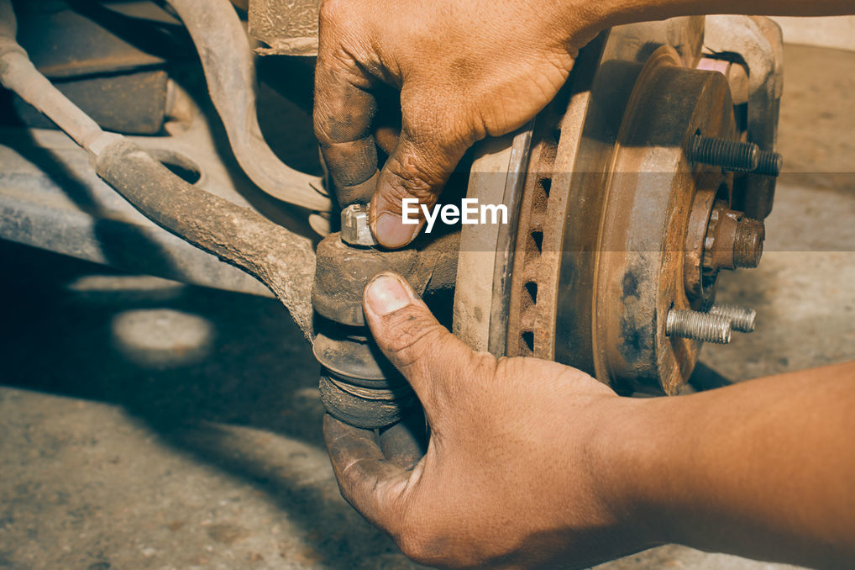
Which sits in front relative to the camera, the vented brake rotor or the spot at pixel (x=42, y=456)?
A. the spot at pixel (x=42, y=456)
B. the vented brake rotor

B. the vented brake rotor

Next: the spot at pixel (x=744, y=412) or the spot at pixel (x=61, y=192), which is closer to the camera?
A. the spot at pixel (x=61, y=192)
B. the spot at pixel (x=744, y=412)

B. the spot at pixel (x=744, y=412)

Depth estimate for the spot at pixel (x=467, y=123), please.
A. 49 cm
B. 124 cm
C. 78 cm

A. 49 cm

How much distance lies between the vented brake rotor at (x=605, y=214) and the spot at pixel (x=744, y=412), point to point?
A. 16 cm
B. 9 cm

A. 16 cm

